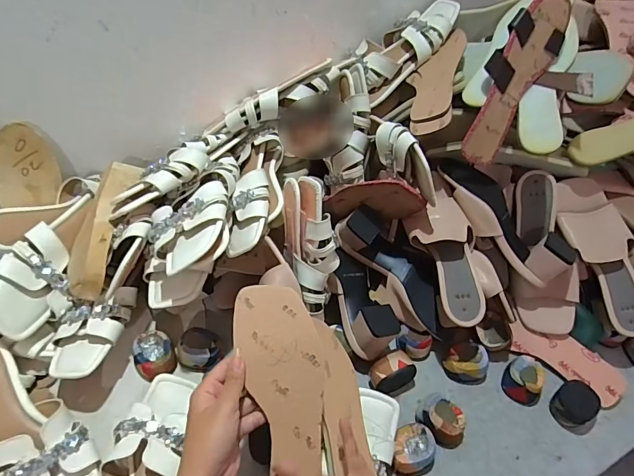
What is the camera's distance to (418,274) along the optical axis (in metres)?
0.61

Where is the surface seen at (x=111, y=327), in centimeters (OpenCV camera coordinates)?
(-25.7, 11.3, 53.0)

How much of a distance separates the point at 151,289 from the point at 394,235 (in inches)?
14.38

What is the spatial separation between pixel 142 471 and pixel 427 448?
0.34m

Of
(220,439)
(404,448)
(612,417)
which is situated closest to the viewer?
(220,439)

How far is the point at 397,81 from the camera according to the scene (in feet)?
2.13

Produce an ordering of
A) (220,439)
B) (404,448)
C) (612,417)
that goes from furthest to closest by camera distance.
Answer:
(612,417), (404,448), (220,439)

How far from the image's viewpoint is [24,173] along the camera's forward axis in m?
0.58

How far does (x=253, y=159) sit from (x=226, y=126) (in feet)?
0.20

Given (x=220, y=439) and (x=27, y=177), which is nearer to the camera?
(x=220, y=439)

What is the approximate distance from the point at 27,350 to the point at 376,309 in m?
0.45

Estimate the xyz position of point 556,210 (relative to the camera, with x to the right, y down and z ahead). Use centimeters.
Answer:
(36.0, -4.1, 58.8)

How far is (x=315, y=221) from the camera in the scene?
1.684 ft

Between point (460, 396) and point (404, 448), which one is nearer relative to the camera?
point (404, 448)

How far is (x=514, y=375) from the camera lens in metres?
0.56

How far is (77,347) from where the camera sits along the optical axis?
0.53 m

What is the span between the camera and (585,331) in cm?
61.8

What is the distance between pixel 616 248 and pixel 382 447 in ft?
1.42

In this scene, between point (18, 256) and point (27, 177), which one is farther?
point (27, 177)

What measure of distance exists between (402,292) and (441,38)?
1.325 ft

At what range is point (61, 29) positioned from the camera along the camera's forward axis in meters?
0.52

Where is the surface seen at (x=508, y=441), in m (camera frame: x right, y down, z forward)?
(0.258, 0.274, 0.533)

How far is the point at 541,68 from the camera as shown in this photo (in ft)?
1.73
